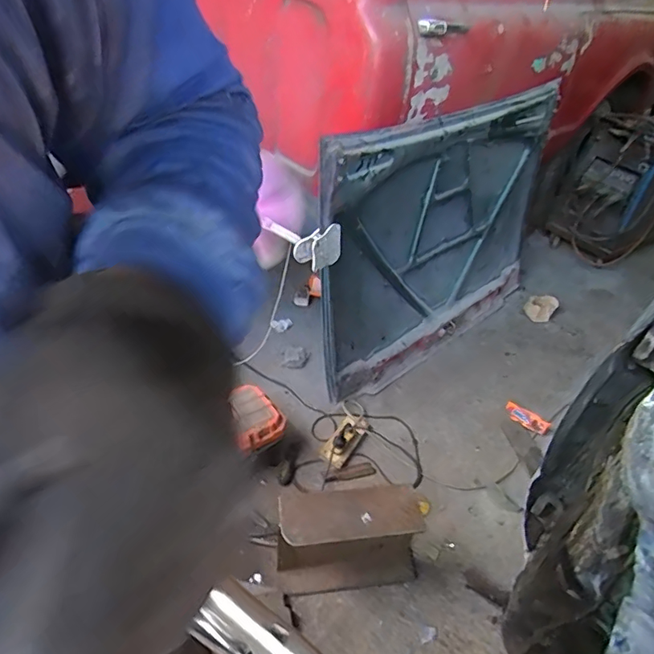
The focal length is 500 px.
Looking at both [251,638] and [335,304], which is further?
[335,304]

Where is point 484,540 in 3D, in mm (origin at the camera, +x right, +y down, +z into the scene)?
(442, 600, 1411)

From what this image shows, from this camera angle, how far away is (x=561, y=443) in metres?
0.78

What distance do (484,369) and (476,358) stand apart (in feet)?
0.22

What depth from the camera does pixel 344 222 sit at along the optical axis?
54.14 inches

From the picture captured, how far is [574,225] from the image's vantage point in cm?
248.6

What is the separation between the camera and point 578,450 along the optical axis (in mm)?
774

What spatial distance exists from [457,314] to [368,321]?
2.046 feet

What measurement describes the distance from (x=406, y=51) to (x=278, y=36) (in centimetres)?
34.4

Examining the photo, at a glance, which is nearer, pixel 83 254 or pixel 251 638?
pixel 83 254

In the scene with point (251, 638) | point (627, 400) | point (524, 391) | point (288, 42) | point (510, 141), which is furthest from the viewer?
point (524, 391)

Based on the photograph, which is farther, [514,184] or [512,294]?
[512,294]

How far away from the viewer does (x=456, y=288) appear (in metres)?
2.01

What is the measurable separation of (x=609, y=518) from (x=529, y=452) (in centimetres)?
126.8

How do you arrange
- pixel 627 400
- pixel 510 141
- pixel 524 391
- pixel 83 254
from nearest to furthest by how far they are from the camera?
pixel 83 254, pixel 627 400, pixel 510 141, pixel 524 391

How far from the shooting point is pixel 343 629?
1201 millimetres

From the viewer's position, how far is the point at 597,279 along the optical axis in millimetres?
2582

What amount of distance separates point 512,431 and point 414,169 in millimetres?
958

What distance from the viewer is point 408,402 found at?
1.78 metres

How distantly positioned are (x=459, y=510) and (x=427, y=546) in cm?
16.5

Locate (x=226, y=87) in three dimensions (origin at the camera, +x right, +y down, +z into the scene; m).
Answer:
(-0.063, -0.151, 0.316)

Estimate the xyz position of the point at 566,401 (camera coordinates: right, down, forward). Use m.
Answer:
(0.982, 0.305, 2.061)

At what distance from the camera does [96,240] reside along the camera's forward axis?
21.6 cm
